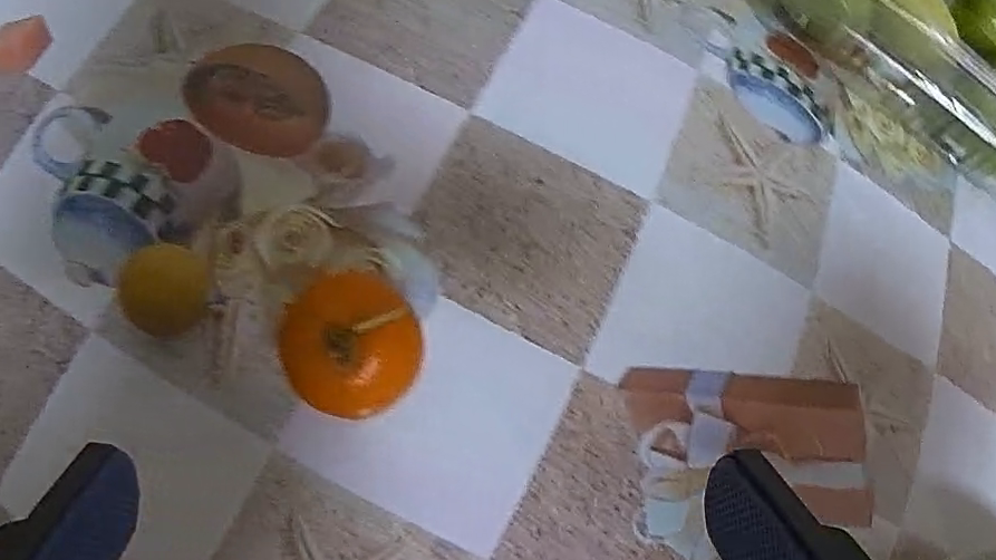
1. Were the wrist camera rolled upside down about its lens axis, would the small fruit near (165,280) show up to the right or left of the orange near (350,336)?
right
2. Which way do you tap the orange near (350,336), left or right in this view, to open the gap between it and the small fruit near (165,280)?
right
